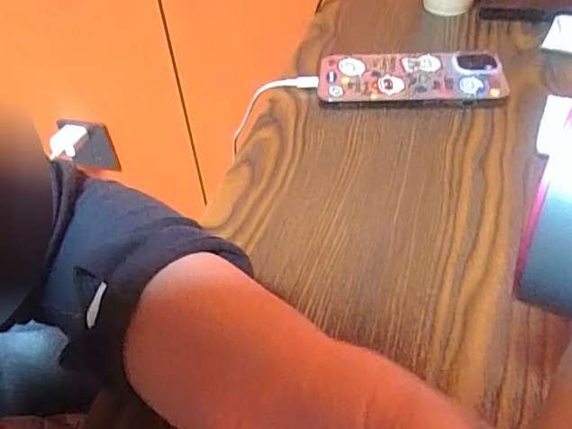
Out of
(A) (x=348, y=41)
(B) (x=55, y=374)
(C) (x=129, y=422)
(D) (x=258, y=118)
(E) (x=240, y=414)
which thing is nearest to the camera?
(E) (x=240, y=414)

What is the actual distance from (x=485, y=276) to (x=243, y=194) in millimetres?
156

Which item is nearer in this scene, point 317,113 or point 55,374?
point 317,113

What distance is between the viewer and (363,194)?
0.344 metres

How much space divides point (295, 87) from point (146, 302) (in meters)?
0.280

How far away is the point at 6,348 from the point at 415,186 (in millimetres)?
443

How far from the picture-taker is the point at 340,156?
14.70 inches

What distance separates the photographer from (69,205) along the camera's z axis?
0.879ft

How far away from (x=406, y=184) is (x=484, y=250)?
6.8cm

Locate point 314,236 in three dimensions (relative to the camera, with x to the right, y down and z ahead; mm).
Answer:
(17, 13, 323)

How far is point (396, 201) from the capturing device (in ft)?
1.107

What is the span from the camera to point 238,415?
0.496 feet

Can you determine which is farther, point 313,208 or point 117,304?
point 313,208

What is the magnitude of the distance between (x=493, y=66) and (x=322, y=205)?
19.0 cm

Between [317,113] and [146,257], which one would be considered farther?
[317,113]

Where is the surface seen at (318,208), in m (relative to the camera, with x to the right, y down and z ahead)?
(0.020, -0.004, 0.337)

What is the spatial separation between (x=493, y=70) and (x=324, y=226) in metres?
0.196

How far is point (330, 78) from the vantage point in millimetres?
427

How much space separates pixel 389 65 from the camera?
0.431 metres

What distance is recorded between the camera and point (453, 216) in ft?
1.067

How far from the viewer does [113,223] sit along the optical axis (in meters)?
0.251

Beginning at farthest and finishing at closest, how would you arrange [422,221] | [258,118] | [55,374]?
[55,374] > [258,118] > [422,221]

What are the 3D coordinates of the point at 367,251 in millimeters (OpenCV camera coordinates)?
(48, 21, 315)
